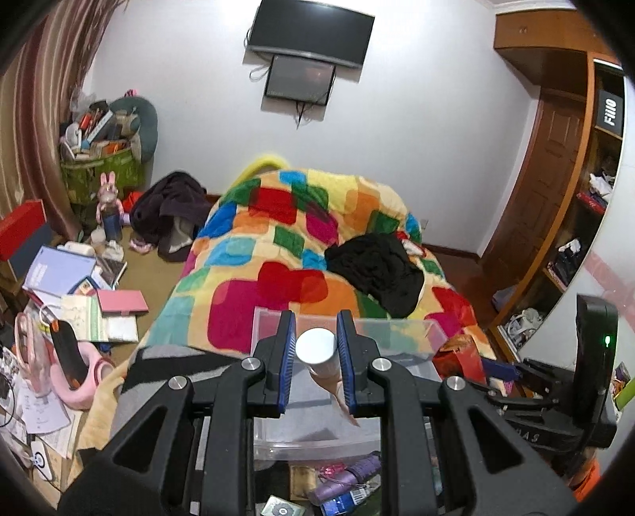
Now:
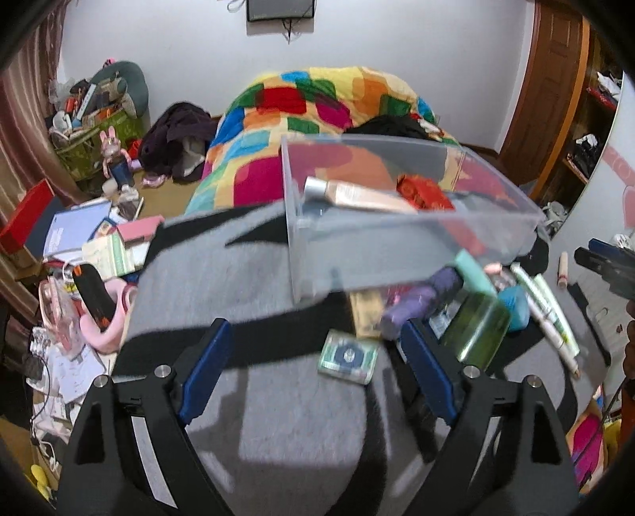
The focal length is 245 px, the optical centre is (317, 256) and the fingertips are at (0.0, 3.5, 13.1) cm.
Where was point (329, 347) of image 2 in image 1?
[268, 505]
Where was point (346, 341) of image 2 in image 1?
[282, 502]
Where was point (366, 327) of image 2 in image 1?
[298, 494]
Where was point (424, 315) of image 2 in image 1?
[346, 492]
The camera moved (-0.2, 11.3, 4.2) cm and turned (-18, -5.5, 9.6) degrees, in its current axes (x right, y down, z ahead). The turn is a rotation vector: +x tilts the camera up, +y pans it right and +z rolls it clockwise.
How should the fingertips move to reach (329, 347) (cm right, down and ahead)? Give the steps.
Same point in image 1: (268, 505)
Lens distortion: too large to triangulate
Estimated depth ≈ 14.5 cm
Right of the camera ≈ 0.7 cm
Down from the camera ≈ 5.7 cm
From the fingertips = (right, down, depth) − fingertips = (0.7, 5.7, 14.5) − (0.0, 3.5, 13.1) = (0.7, 2.2, 1.4) cm
Between the fingers? no
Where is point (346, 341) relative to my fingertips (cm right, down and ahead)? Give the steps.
Same point in image 1: (282, 502)
Lens distortion: too large to triangulate
Estimated depth ≈ 14.8 cm
Right of the camera ≈ 1.8 cm
Down from the camera ≈ 5.4 cm
From the fingertips = (right, down, depth) − fingertips = (1.8, 5.4, 14.8) − (0.0, 3.5, 13.1) = (1.8, 1.9, 1.7) cm
Between the fingers? no
